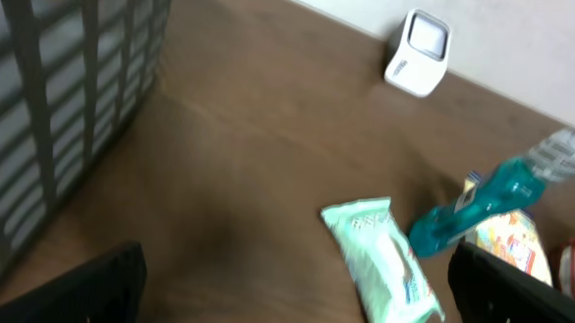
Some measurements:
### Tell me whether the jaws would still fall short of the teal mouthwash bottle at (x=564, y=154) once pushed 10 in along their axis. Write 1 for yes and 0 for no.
0

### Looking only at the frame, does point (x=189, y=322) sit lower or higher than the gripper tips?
Lower

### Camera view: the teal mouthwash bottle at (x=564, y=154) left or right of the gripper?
Right

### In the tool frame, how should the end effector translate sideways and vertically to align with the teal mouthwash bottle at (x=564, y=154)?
Right: 7.8 in, then down: 1.4 in

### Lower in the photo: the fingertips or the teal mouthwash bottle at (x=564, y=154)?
The fingertips

